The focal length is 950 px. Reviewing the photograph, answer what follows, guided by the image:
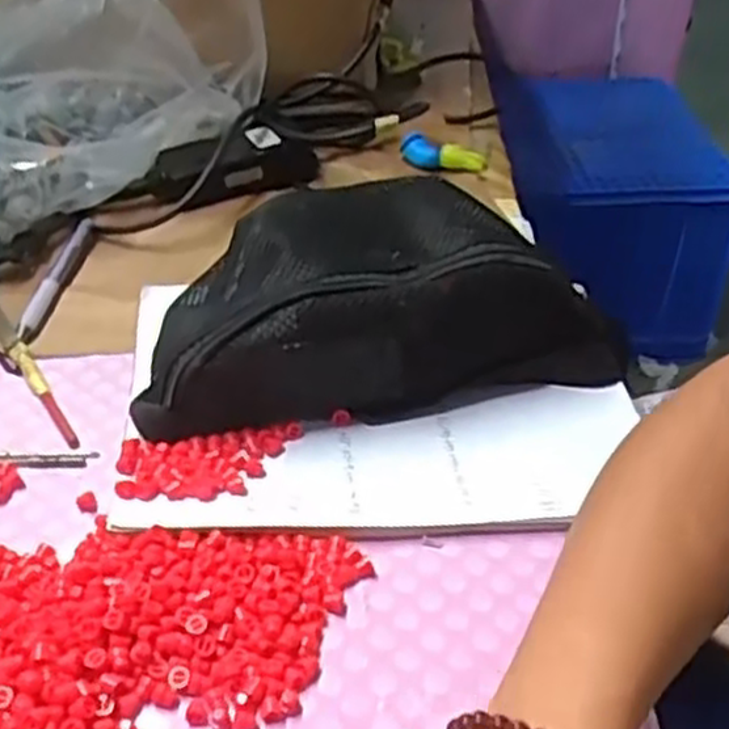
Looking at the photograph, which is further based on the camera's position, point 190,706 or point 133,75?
point 133,75

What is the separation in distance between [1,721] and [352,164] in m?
0.579

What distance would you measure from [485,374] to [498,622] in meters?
0.164

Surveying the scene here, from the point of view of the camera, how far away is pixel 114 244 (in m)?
0.745

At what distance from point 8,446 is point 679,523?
381 mm

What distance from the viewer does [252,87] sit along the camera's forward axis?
85.2cm

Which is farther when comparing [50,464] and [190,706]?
[50,464]

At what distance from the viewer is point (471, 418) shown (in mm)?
553

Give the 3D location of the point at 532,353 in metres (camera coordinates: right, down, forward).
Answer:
(0.099, -0.006, 0.565)

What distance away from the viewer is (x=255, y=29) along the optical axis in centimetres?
82.4

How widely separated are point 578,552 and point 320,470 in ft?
0.676

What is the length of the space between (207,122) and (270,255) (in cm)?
30.5

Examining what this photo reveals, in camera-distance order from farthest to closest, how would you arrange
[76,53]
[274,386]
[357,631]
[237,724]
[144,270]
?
[76,53], [144,270], [274,386], [357,631], [237,724]

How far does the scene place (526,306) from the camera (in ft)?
1.822

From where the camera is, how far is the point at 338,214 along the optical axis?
59.6 cm

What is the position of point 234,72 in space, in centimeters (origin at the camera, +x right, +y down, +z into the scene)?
(-11.4, -25.3, 84.9)

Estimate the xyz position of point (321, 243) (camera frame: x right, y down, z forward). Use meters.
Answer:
(-0.025, -0.071, 0.572)

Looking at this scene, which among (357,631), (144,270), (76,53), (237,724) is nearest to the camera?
(237,724)

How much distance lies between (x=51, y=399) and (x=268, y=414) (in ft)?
0.466

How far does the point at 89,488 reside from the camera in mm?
513

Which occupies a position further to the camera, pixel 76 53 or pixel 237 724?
pixel 76 53

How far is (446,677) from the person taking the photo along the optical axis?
0.420 m

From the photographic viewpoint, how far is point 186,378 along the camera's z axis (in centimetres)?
51.4
